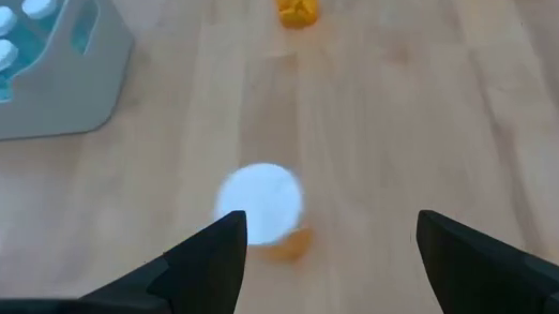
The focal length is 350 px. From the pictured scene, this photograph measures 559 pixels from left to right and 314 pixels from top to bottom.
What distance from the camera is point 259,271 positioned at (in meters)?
0.227

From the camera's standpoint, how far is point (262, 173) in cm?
18.4

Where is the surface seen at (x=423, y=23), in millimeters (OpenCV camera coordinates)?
(124, -115, 292)

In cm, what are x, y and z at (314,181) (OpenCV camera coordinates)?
(2.5, 1.8, 24.7)

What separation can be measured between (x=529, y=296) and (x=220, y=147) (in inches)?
9.46

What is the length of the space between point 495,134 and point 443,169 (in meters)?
0.046

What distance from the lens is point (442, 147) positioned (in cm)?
23.8

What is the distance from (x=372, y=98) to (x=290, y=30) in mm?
106

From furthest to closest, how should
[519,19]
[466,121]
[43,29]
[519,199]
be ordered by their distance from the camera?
[43,29] → [519,19] → [466,121] → [519,199]

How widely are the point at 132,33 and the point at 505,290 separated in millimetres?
377

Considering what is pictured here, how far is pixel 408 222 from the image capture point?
0.723 ft

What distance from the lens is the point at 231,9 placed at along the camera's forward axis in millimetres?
349

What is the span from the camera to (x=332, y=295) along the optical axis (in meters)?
0.210

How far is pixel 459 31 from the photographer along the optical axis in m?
0.281

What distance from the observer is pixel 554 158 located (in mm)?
218

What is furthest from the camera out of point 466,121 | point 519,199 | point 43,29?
point 43,29

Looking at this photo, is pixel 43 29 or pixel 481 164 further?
pixel 43 29

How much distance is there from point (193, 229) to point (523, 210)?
22.1 centimetres

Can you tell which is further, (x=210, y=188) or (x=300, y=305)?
(x=210, y=188)

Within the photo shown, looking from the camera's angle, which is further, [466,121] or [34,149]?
[34,149]

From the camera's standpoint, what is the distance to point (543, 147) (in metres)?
0.223

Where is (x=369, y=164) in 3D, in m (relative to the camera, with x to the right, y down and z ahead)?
(0.065, 0.005, 0.244)
